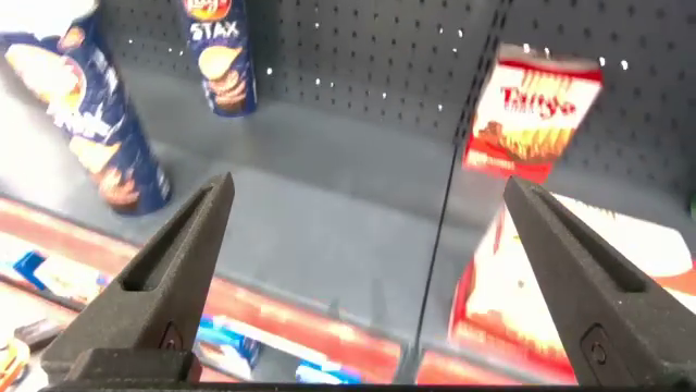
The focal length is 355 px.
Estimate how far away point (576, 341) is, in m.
0.085
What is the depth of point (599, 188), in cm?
46.8
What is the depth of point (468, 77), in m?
0.439
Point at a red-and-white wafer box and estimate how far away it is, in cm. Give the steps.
Position in the image: (532, 110)
Edges: (478, 100), (578, 126)
Size in the image = √((578 − 478)² + (126 − 100)²) = 103 px
Actual size ≈ 11.7 cm
Depth = focal length × actual size ÷ size in the image = 355 × 11.7 ÷ 103 = 40.3 cm
